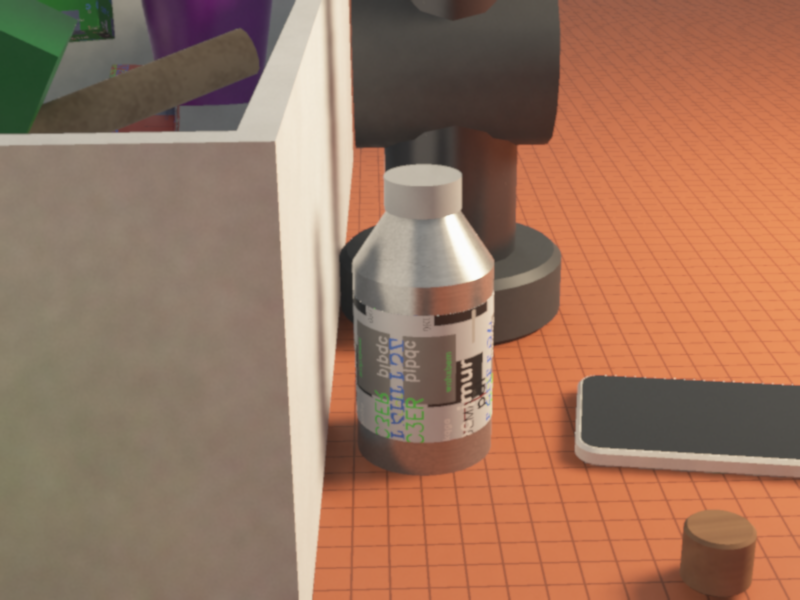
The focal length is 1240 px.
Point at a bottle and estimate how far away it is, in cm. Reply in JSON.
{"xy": [423, 329], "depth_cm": 47.2}
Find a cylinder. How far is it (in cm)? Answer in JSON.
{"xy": [718, 553], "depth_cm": 41.0}
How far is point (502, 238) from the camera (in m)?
0.621
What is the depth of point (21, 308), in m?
0.332
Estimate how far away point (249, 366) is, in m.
0.339
